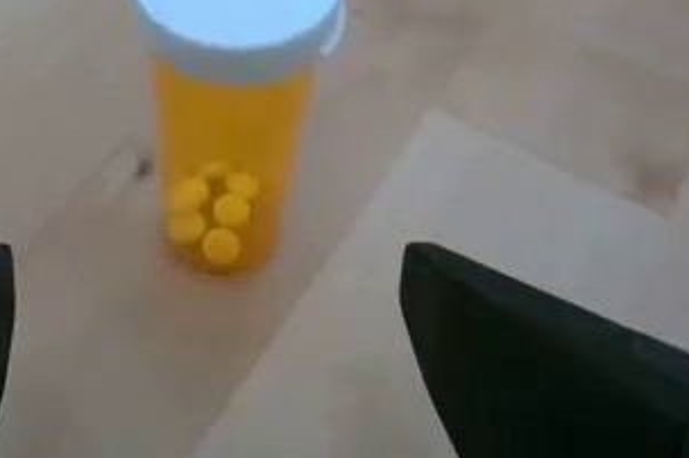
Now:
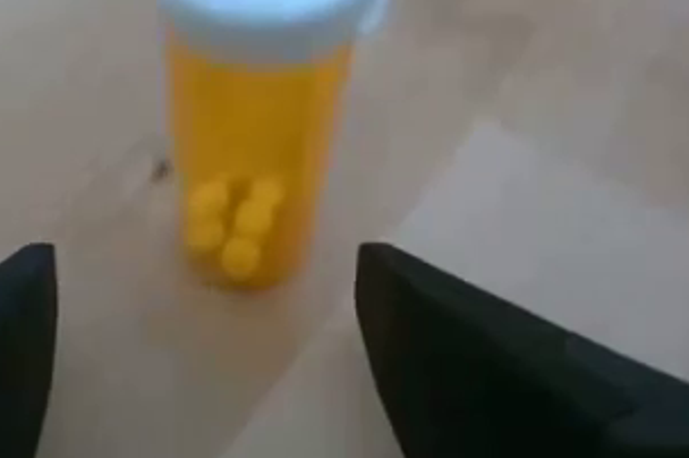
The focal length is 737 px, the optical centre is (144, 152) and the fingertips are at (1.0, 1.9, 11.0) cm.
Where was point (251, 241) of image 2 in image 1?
[230, 231]
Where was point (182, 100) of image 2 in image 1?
[167, 115]
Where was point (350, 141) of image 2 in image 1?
[315, 131]
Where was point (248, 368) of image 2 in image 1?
[230, 347]
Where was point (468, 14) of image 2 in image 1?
[419, 11]
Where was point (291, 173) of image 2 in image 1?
[265, 171]
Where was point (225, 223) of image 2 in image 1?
[205, 216]
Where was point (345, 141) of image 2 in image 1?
[311, 131]
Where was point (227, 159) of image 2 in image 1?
[207, 162]
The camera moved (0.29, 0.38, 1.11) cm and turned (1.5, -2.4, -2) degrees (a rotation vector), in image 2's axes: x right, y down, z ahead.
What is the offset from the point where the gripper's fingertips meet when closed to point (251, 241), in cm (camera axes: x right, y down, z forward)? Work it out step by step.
Same point in image 1: (230, 231)
Lens distortion: small
With the camera's turn undone = (230, 231) rotated by (-1.5, 2.4, 2) degrees = (259, 255)
Shift in y = 255 - 241 = 14 px
Pixels from centre = 255 - 152 = 103 px
Depth = (focal length · move down - pixels from centre · move ahead) / shift = (737 · 0.38 - 103 · 1.11) / 14 = (280.06 - 114.33) / 14 = 165.73 / 14 = 11.8 cm
Right of the camera = (x - centre x) · depth / focal length = (251 - 144) · 11.8 / 737 = 1.7 cm
Down from the camera = (y - centre y) · depth / focal length = (241 - 152) · 11.8 / 737 = 1.4 cm
From the fingertips = (right, down, depth) - fingertips = (1.7, 1.4, 11.8) - (1.0, 1.9, 11.0) = (0.7, -0.5, 0.8) cm
Between the fingers? maybe
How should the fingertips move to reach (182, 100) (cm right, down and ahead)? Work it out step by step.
Same point in image 1: (167, 115)
Lens distortion: small
With the camera's turn undone = (167, 115) rotated by (-1.5, 2.4, 2) degrees = (199, 136)
Shift in y = 136 - 100 = 36 px
Pixels from centre = 136 - 152 = -16 px
Depth = (focal length · move down - pixels from centre · move ahead) / shift = (737 · 0.38 - (-16) · 1.11) / 36 = (280.06 - (-17.76)) / 36 = 297.82 / 36 = 8.3 cm
Right of the camera = (x - centre x) · depth / focal length = (182 - 144) · 8.3 / 737 = 0.4 cm
Down from the camera = (y - centre y) · depth / focal length = (100 - 152) · 8.3 / 737 = -0.6 cm
From the fingertips = (right, down, depth) - fingertips = (0.4, -0.6, 8.3) - (1.0, 1.9, 11.0) = (-0.6, -2.5, -2.7) cm
Between the fingers? no
